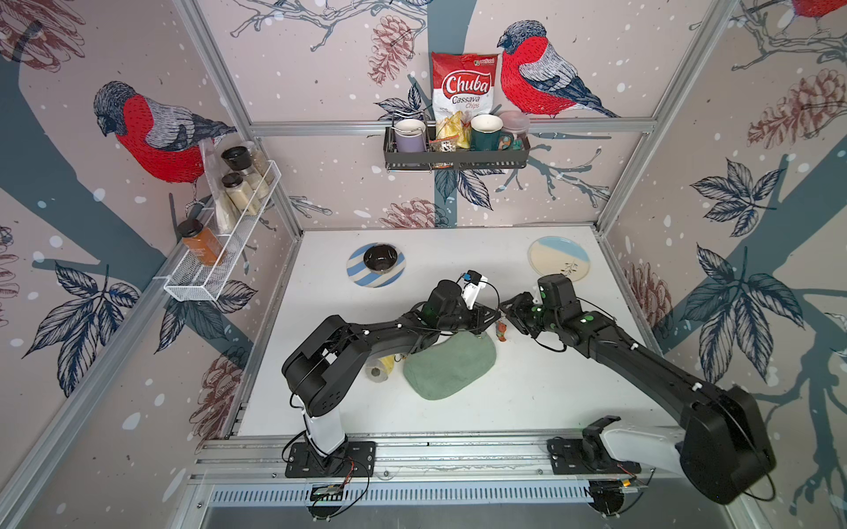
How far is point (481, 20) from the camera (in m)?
0.783
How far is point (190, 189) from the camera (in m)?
0.758
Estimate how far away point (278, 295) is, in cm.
110.3
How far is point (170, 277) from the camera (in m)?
0.643
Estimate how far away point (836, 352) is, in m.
0.550
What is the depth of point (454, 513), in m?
0.687
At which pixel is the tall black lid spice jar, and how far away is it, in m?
(240, 159), 0.794 m
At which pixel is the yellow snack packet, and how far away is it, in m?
(455, 125), 0.848 m
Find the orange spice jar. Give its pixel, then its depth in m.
(196, 236), 0.659 m
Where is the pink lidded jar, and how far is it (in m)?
(515, 124), 0.859 m
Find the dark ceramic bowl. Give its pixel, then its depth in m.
(380, 258), 1.092 m
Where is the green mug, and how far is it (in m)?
(487, 132), 0.810 m
